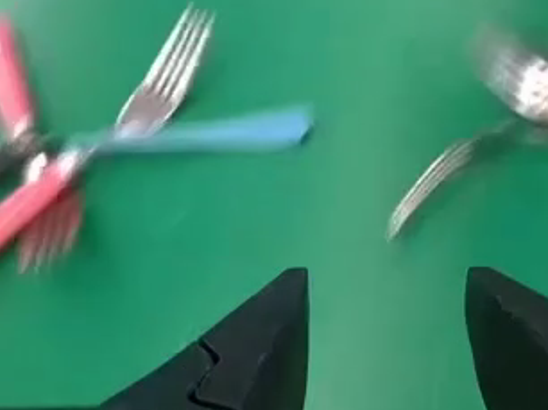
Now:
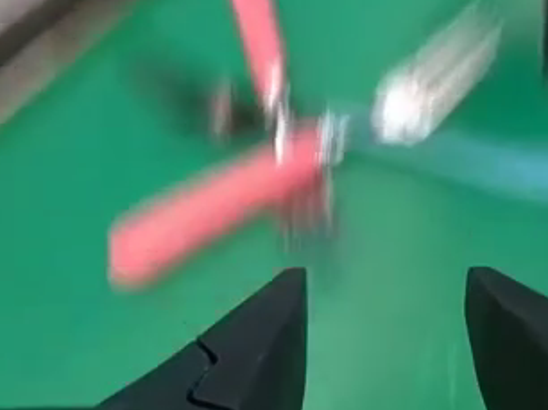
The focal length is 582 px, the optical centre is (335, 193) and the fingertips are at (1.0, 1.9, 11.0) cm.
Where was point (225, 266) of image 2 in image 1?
out of view
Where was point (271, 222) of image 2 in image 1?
[19, 248]
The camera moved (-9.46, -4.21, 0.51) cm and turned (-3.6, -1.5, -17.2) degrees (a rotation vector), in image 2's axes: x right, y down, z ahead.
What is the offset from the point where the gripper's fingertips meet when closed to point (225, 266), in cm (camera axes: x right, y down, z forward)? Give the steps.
In image 1: out of view, so can't triangulate
Depth ≈ 23.4 cm
Right of the camera = (x - centre x) × depth / focal length = (225 - 335) × 23.4 / 582 = -4.4 cm
Down from the camera = (y - centre y) × depth / focal length = (266 - 193) × 23.4 / 582 = 2.9 cm
From the fingertips = (right, down, depth) - fingertips = (-4.4, 2.9, 23.4) - (1.0, 1.9, 11.0) = (-5.4, 1.0, 12.4) cm
Between the fingers? no
